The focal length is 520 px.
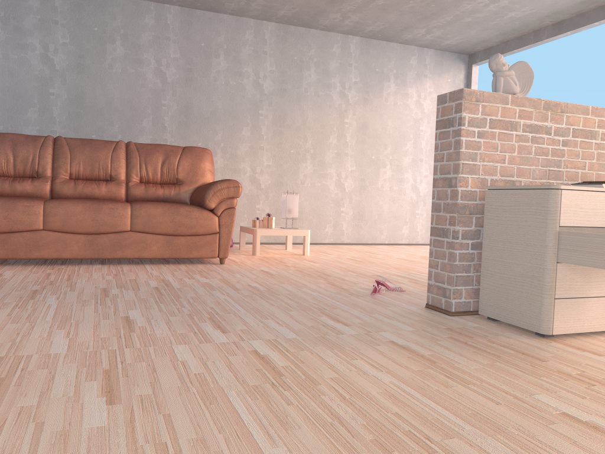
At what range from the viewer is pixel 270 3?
5244 millimetres

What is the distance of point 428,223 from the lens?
6.71 metres

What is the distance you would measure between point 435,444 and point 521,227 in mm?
1323

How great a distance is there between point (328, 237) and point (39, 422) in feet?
16.9

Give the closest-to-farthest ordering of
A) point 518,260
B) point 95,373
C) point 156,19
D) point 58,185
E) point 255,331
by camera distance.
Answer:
point 95,373 → point 255,331 → point 518,260 → point 58,185 → point 156,19

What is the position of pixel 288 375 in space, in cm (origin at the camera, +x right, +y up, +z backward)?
(-4, -43, -154)

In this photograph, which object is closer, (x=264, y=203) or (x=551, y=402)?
(x=551, y=402)

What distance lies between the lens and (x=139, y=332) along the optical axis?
6.39 ft

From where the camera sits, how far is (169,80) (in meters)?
5.44

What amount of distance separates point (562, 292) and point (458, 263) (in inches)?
19.1

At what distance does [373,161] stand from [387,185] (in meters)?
0.36

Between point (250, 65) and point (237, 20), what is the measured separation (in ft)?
1.61

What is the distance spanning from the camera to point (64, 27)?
5.06m

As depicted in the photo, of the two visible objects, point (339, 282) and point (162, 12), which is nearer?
point (339, 282)

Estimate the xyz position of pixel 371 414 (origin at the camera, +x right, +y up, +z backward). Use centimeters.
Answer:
(17, -46, -128)

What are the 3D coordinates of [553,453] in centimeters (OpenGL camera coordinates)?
(53, -48, -111)

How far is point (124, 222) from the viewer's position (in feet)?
12.2

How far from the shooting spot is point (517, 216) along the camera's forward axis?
222 cm

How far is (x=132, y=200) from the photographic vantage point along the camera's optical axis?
4301 millimetres

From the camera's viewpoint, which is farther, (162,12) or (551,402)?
(162,12)

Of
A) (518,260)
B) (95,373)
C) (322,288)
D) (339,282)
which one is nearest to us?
(95,373)

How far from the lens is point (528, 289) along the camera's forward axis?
216 centimetres

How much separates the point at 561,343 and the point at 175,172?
11.1 ft
